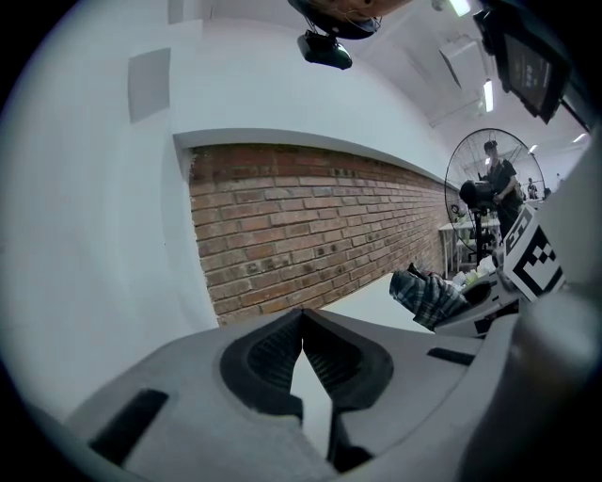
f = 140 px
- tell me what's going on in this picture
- it's a fisheye view from a gripper with black fingers over a white table beside a brick wall, with some plaid cloth, a black-and-white marker and a person standing by a big round fan in the background.
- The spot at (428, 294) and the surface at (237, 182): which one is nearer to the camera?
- The spot at (428, 294).
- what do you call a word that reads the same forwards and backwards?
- it's called a palindrome.
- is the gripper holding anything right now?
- no, the gripper doesn't seem to be holding anything.
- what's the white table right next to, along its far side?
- the white table is next to a brick wall.
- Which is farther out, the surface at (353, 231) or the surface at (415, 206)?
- The surface at (415, 206).
